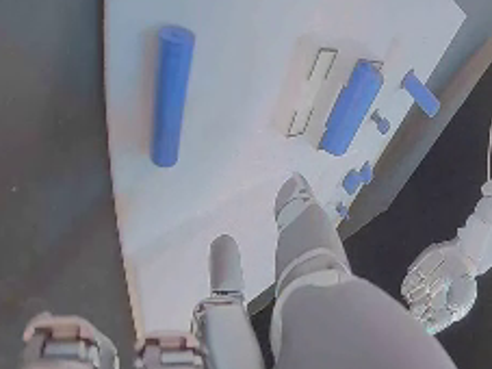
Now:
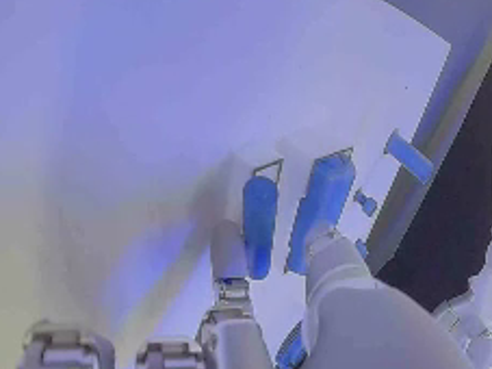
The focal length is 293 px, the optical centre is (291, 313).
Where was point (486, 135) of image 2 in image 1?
[488, 106]
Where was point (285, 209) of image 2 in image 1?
[330, 92]
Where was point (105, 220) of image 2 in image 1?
[226, 42]
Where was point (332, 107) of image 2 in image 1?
[372, 29]
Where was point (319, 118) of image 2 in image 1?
[362, 34]
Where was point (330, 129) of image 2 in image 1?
[367, 46]
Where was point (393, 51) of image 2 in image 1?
[420, 2]
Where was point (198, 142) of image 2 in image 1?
[291, 16]
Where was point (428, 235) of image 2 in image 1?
[422, 189]
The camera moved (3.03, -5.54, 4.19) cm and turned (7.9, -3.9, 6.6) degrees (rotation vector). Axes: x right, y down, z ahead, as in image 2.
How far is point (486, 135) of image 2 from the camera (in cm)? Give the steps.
Match in image 1: (488, 106)
Lens distortion: too large to triangulate
Depth by eye ≈ 54.8 cm
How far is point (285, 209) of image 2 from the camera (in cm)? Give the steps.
Match in image 1: (330, 92)
Lens distortion: too large to triangulate
Depth by eye ≈ 15.3 cm
